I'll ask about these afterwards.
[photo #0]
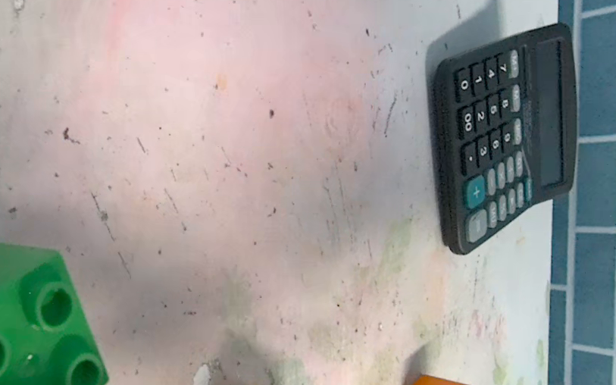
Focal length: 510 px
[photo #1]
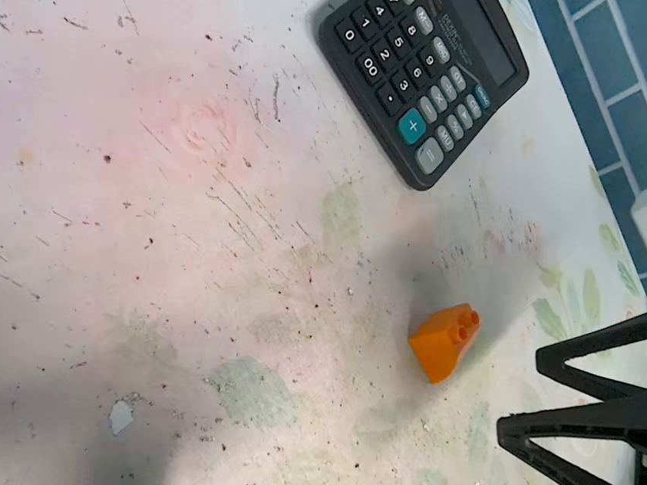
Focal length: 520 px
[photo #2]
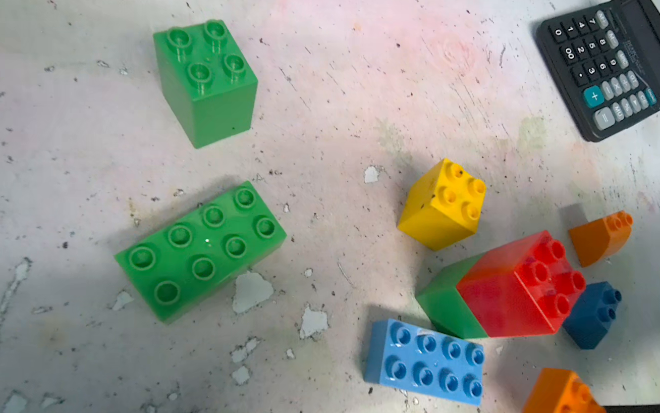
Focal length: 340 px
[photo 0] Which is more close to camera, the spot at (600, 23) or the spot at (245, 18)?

the spot at (245, 18)

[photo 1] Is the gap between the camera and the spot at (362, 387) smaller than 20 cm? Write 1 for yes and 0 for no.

0

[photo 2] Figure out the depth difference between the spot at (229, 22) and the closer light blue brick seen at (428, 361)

5.4 cm

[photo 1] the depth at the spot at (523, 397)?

37.1 cm

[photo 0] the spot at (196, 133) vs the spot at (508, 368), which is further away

the spot at (508, 368)

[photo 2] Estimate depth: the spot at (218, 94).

16.1 cm

